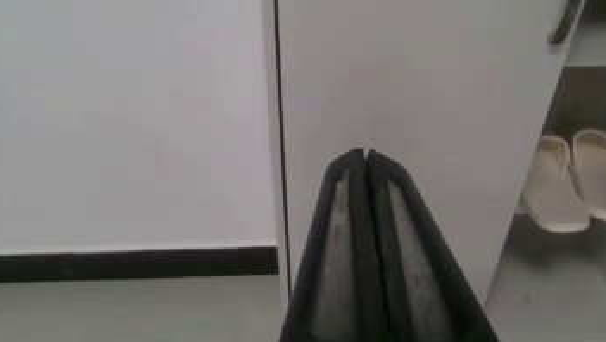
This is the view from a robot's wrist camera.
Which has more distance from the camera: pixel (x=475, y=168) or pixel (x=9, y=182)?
pixel (x=9, y=182)
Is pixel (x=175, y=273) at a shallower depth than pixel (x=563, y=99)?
No
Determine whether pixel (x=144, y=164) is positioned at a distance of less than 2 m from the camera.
Yes
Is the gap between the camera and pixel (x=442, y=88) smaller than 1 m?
Yes
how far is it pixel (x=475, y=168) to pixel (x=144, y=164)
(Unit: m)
0.529
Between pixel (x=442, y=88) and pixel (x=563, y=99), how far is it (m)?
0.422
